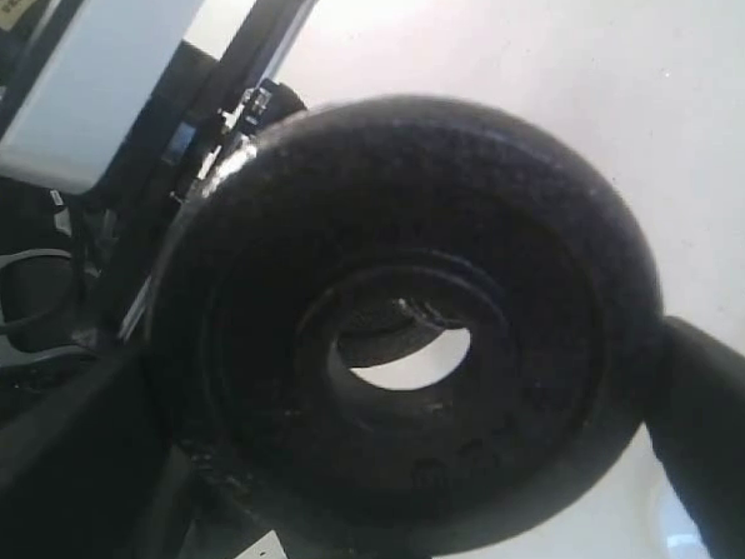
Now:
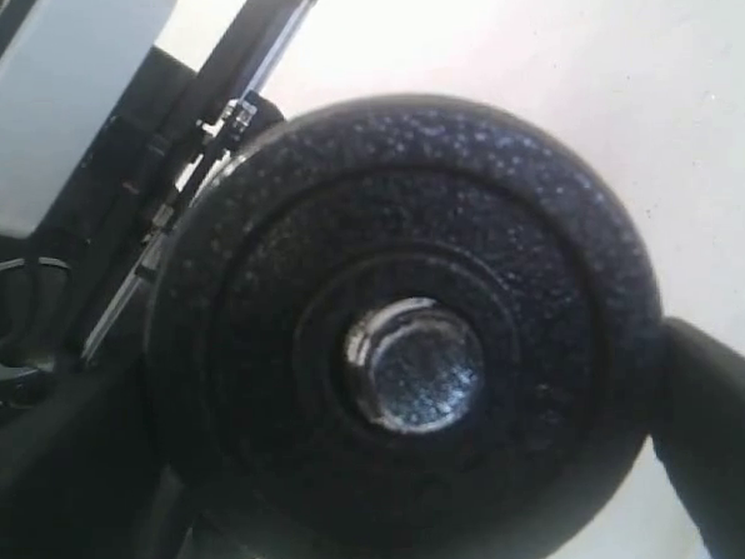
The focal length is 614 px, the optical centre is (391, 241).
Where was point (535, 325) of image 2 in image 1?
moved
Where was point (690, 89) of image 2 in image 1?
[646, 70]
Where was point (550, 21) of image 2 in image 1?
[522, 12]
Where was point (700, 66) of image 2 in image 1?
[654, 50]
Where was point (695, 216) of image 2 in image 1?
[653, 184]
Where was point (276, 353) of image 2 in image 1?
moved
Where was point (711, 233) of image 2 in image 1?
[667, 197]
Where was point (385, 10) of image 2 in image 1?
[370, 5]
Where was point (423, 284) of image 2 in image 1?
moved
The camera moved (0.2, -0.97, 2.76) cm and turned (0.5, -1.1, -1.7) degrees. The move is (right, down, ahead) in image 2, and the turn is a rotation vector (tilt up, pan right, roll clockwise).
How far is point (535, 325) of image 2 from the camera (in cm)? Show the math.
Same point in image 1: it moved, so can't triangulate
Estimated depth ≈ 9.3 cm
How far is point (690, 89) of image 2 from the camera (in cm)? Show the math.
Same point in image 1: (646, 70)
Lens distortion: small
Corrected for the turn = (646, 70) rotated by (-0.5, 1.1, 1.7) degrees = (664, 82)
Disparity in x = 664 − 690 = -26 px
Pixels from centre = 664 − 391 = 273 px
Depth = (focal length × move right − pixels from centre × move ahead) ÷ disparity = (614 × 0.2 − 273 × 2.76) ÷ (-26) = (122.8 − 753.48) ÷ (-26) = -630.68 ÷ (-26) = 24.3 cm
